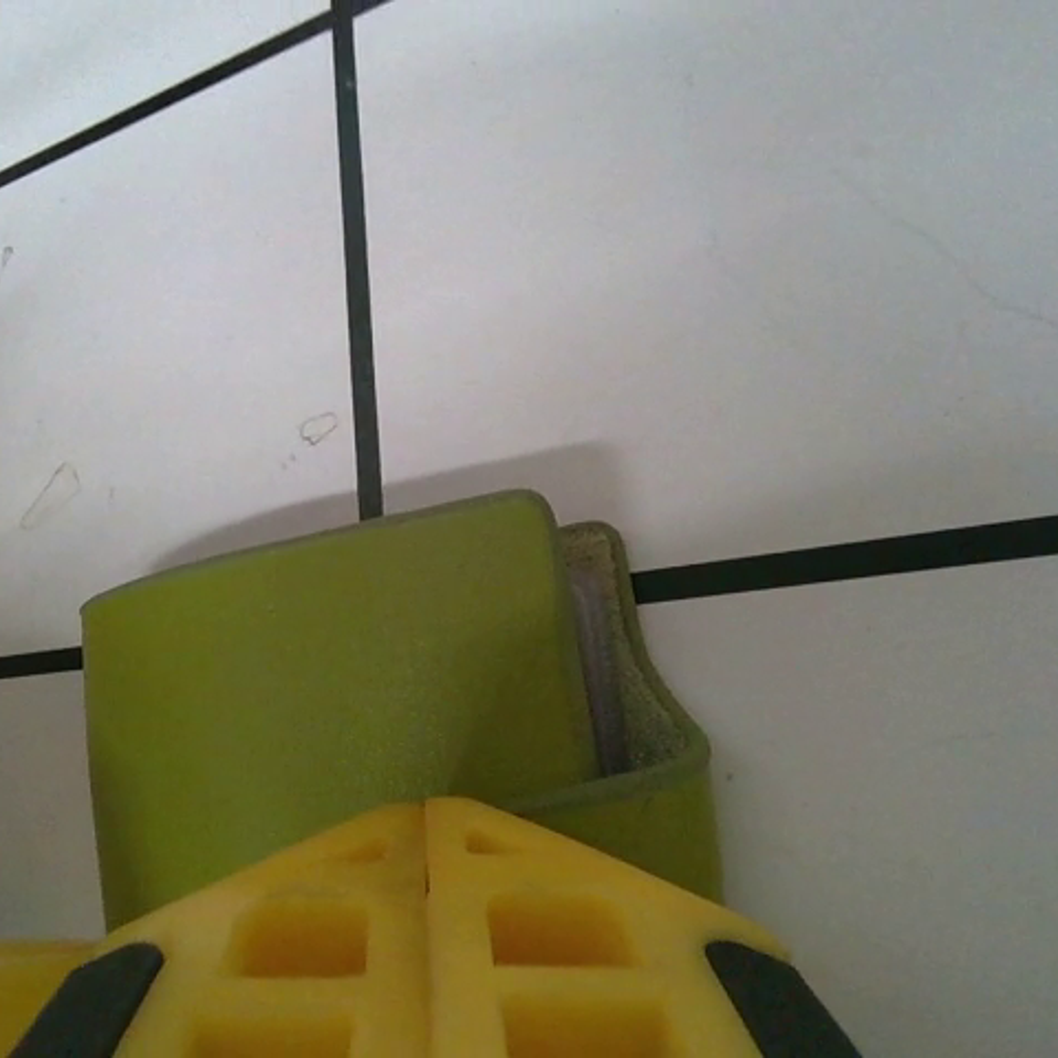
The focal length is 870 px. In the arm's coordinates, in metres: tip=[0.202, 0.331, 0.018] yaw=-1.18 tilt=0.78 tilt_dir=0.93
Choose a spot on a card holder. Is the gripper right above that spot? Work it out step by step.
Card holder: at (322, 686)
Spot straight below the gripper: (490, 836)
Error right in the image: about -0.014 m
Error up in the image: about 0.019 m
Image right, in the arm's axes = (cos(yaw), sin(yaw)) = (cos(-1.18), sin(-1.18)) = (0.381, -0.925)
Image up, in the arm's axes = (-sin(yaw), cos(yaw)) = (0.925, 0.381)
Move = error right * image right + error up * image up = -0.014 * (0.381, -0.925) + 0.019 * (0.925, 0.381) = (0.012, 0.020) m
Goal = tip + move = (0.202, 0.331) + (0.012, 0.020) = (0.214, 0.351) m
Length of the move = sqrt(0.012^2 + 0.020^2) = 0.023 m
Lined up (within 0.02 m)? 0.023 >= 0.02, so no
